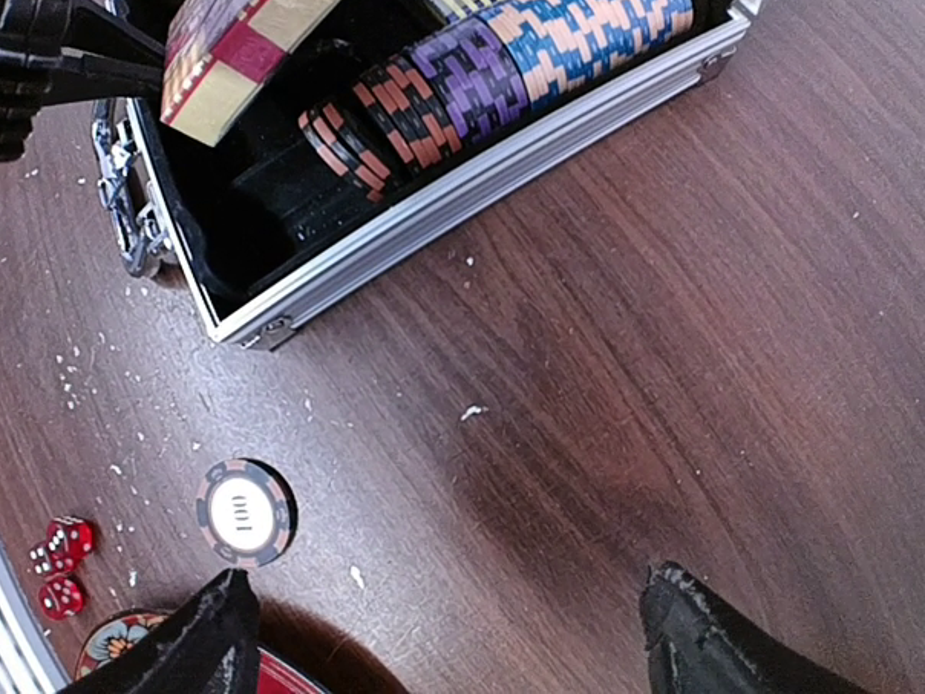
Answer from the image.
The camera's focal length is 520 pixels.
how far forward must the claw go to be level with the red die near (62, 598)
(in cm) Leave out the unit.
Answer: 3.9
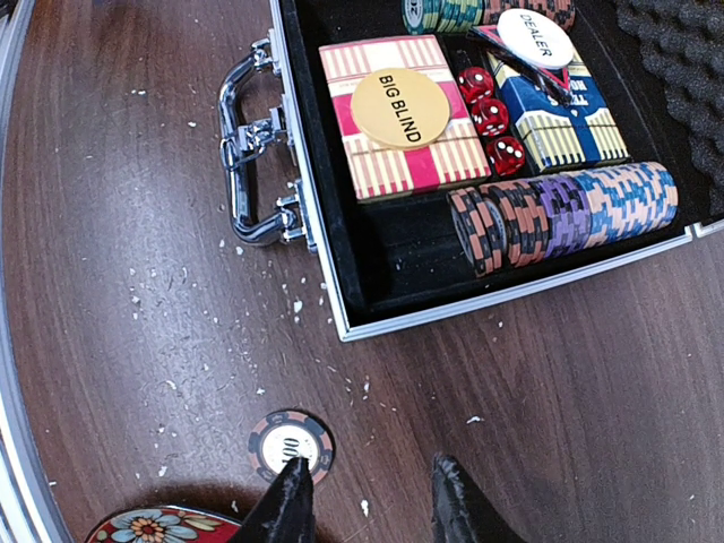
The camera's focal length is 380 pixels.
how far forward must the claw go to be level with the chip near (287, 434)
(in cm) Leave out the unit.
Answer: 5.7
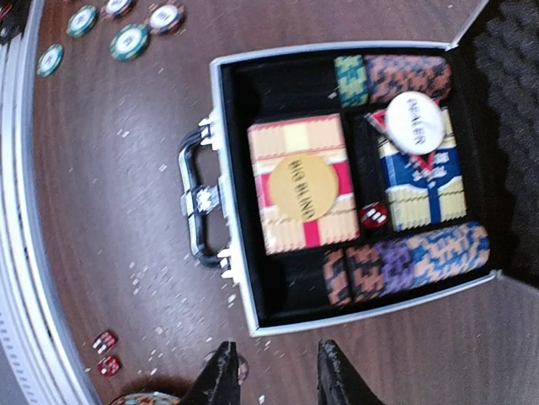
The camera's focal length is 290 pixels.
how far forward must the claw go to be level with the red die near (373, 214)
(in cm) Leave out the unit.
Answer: 11.8
